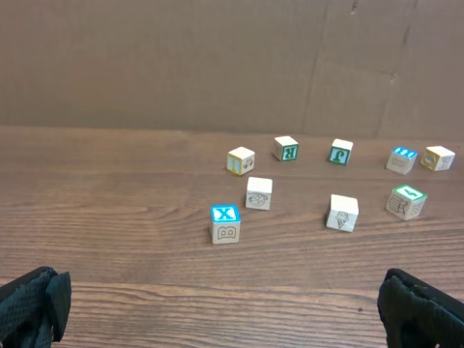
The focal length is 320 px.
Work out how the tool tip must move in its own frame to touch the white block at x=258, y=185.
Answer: 5.6 cm right, 11.5 cm down and 28.2 cm forward
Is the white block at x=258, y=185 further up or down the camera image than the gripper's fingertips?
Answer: up
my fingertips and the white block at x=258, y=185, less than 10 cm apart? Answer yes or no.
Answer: no
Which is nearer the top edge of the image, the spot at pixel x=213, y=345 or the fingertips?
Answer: the fingertips
